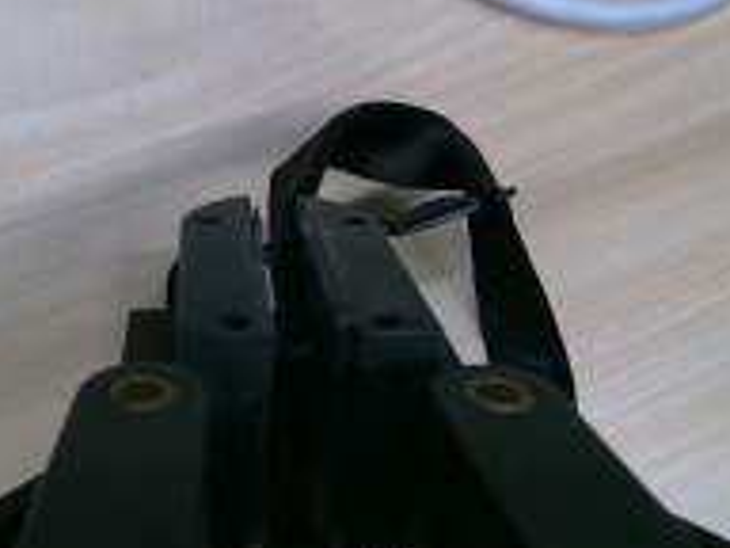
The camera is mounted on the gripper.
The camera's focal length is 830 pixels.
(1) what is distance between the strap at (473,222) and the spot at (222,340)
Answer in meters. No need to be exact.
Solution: It's about 0.09 m.
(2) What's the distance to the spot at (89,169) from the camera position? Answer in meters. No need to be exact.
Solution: Roughly 0.14 m from the viewpoint.
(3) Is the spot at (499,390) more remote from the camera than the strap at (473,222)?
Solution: No
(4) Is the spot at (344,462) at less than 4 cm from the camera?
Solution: No
